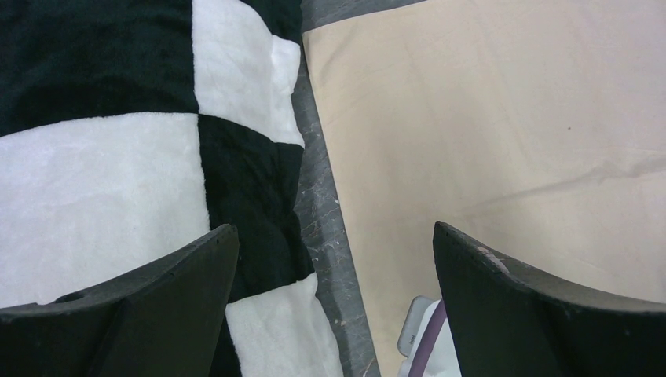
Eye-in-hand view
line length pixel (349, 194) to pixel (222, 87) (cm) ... 19.3
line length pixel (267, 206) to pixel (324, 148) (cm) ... 15.2
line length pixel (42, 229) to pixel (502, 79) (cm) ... 49.2
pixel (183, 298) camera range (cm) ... 9.5
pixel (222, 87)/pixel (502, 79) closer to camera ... pixel (222, 87)
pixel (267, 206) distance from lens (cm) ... 31.1
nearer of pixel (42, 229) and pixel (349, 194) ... pixel (42, 229)
